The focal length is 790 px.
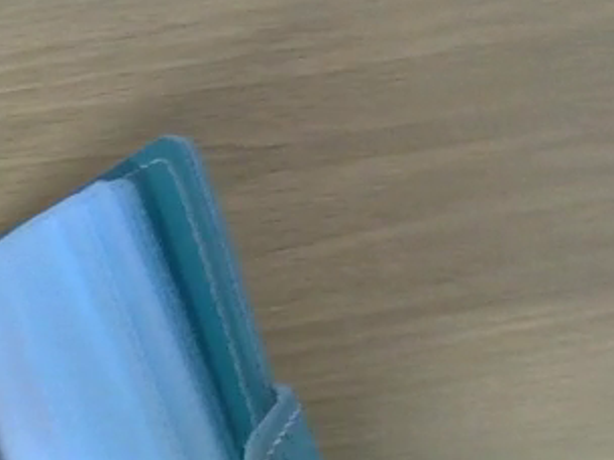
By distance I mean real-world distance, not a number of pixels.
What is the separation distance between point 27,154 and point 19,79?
0.017 metres

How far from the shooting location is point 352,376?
17.4cm

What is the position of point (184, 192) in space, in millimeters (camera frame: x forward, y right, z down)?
(168, -26, -8)

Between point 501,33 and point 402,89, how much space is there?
2.7 cm

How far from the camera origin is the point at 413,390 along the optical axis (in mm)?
175

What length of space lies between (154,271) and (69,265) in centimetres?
1.8

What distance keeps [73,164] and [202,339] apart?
50 millimetres

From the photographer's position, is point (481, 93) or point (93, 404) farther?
point (481, 93)

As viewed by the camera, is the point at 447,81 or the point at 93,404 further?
the point at 447,81

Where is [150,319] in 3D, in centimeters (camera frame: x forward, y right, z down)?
(15.7, -3.1, 1.8)

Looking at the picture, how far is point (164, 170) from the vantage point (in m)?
0.167

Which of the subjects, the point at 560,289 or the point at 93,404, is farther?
the point at 560,289

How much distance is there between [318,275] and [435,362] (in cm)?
3.2

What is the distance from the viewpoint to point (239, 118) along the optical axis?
177 mm

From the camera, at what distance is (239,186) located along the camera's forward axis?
0.176m

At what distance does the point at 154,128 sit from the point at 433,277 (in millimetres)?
70

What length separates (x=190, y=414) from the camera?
0.152 m

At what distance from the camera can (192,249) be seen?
16.6 centimetres

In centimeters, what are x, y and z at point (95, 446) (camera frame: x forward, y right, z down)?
(15.2, -4.2, 4.3)

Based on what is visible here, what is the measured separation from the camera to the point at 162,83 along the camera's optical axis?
17.7 centimetres

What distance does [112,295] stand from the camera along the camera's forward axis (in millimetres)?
160
